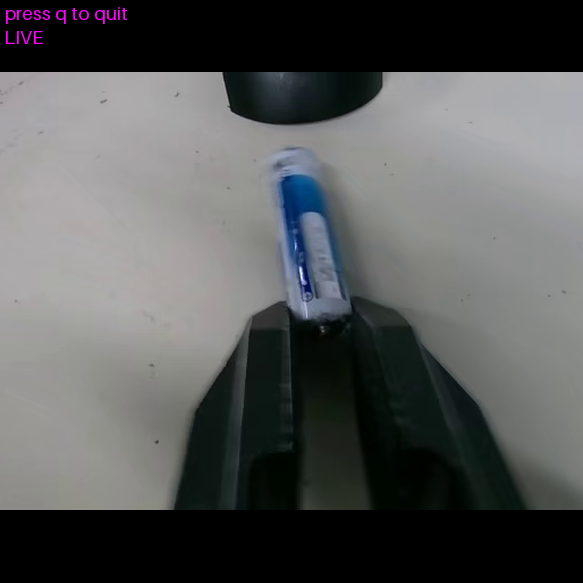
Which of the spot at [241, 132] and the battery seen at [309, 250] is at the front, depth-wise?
the battery seen at [309, 250]
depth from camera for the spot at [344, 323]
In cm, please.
9.2 centimeters
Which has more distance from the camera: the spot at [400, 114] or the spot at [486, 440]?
the spot at [400, 114]
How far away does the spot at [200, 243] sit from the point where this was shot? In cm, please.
11.6 centimeters
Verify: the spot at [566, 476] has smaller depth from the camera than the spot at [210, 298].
yes
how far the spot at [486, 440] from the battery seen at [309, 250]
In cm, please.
5.1 centimeters
